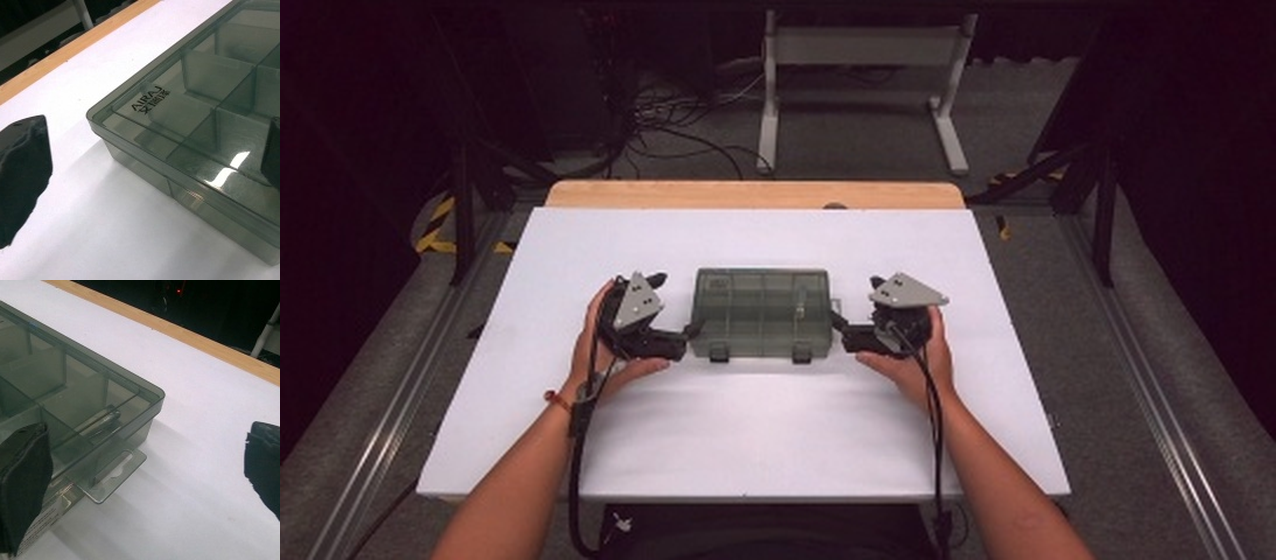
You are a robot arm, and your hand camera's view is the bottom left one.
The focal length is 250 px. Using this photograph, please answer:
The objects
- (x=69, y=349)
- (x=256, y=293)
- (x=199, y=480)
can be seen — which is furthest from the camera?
(x=256, y=293)

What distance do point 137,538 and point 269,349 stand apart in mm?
1607

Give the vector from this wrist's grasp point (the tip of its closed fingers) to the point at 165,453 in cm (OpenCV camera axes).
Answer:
(1.7, 1.9, 8.6)

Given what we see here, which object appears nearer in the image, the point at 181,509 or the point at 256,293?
the point at 181,509

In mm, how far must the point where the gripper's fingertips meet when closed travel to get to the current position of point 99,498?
39

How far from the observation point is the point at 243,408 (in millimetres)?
262

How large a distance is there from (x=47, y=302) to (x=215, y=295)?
4.634 feet

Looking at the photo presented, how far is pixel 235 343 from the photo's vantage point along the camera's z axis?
5.197 feet

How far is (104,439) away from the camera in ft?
0.442

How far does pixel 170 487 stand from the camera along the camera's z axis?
0.176 m

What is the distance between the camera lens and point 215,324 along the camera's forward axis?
1574 millimetres

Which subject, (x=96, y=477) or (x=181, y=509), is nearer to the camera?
(x=96, y=477)

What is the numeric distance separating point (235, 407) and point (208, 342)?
195 millimetres

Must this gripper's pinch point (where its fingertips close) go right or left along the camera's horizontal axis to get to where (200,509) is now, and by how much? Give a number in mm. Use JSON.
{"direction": "right", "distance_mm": 37}

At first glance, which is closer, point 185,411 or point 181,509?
point 181,509

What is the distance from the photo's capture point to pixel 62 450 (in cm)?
12.2

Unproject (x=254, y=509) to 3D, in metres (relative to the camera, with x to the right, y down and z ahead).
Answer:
(0.078, 0.061, 0.176)

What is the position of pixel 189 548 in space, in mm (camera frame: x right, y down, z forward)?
(28, 74, 147)

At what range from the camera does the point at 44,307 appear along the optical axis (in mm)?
359

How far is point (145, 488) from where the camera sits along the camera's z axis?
6.74 inches

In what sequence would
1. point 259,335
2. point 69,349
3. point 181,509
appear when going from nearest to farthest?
point 181,509, point 69,349, point 259,335

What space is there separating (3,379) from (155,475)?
0.122 metres

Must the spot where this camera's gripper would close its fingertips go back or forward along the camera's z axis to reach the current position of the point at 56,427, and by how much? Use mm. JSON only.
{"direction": "forward", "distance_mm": 33}

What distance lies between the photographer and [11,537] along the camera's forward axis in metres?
0.060

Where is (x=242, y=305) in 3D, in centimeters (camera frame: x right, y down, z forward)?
(57.0, -64.4, 144.8)

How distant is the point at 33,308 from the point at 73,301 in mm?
70

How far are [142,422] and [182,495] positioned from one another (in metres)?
0.057
